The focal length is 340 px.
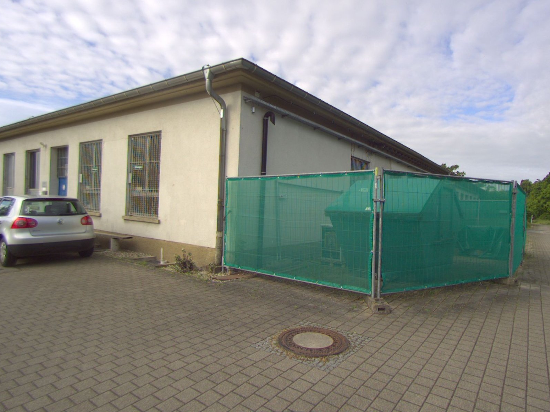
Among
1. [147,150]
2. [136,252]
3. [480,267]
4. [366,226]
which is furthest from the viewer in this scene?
[147,150]

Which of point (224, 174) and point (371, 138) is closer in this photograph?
point (224, 174)

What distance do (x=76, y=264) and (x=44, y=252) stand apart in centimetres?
206

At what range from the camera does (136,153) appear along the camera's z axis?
9.94 meters

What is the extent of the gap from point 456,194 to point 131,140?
8.57 meters

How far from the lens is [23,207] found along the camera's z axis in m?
7.34

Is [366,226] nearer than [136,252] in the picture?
Yes

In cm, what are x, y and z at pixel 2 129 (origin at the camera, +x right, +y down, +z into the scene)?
(-1204, -323, 1575)

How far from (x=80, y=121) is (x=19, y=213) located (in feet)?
17.8

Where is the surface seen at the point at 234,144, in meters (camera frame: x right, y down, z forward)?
(-0.85, -1.25, 7.24)

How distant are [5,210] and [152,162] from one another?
321cm

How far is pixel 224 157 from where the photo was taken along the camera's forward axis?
7.42m

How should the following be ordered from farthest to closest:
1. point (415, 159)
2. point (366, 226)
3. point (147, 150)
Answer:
point (415, 159) → point (147, 150) → point (366, 226)

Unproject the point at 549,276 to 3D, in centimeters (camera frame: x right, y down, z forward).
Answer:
(602, 148, 707)

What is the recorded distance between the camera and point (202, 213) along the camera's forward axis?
25.8 feet

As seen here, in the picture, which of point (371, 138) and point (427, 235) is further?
point (371, 138)

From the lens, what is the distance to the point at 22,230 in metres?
7.28

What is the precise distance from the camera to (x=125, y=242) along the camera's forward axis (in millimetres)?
9875

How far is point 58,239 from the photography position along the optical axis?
768 cm

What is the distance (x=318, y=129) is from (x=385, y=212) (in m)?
5.02

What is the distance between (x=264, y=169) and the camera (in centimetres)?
796

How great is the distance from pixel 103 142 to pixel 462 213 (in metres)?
10.1

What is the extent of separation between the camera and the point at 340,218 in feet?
17.8
